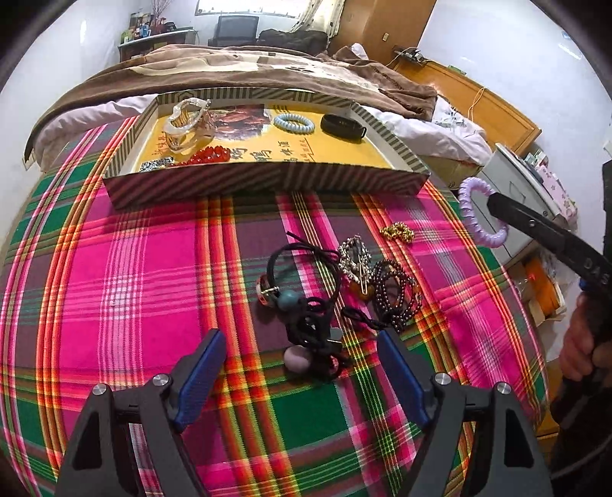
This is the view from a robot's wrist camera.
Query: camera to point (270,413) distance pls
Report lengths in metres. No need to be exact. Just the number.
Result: 0.11
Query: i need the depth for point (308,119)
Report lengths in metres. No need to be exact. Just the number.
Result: 0.28
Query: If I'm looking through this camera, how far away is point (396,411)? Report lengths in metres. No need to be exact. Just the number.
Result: 0.12
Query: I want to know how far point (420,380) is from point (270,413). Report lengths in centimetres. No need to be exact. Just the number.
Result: 8
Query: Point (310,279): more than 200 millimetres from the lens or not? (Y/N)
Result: N
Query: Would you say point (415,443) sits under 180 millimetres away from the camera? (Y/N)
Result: Y
